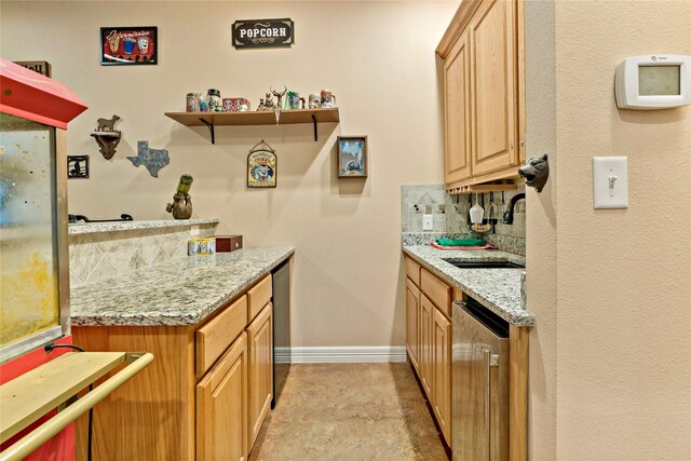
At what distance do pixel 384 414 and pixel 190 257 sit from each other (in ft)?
4.91

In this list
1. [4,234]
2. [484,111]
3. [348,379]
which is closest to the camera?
[4,234]

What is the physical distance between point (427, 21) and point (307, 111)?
1.20 meters

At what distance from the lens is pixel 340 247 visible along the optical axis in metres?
2.70

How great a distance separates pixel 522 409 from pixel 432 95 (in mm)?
2297

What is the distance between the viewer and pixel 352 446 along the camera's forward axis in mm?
1705

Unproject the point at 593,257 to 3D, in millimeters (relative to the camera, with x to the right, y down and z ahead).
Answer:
(568, 62, 789)

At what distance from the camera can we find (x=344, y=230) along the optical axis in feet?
8.84

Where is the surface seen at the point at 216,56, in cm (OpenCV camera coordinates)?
(-101, -136, 269)

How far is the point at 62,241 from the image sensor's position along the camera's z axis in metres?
0.76

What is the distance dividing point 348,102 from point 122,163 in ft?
6.02

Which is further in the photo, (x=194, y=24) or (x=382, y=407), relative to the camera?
(x=194, y=24)

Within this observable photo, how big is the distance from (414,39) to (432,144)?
81cm

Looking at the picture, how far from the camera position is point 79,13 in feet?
8.75

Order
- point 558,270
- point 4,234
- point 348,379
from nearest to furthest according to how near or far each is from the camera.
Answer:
point 4,234
point 558,270
point 348,379

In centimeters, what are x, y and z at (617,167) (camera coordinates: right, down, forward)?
(61, -14, 78)

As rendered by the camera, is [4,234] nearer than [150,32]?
Yes

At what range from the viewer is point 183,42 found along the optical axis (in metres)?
2.68

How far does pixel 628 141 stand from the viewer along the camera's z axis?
779 mm

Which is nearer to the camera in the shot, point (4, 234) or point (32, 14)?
point (4, 234)

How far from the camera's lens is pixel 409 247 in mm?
2484

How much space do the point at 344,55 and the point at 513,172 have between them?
1721 mm

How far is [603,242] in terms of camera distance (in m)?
0.79
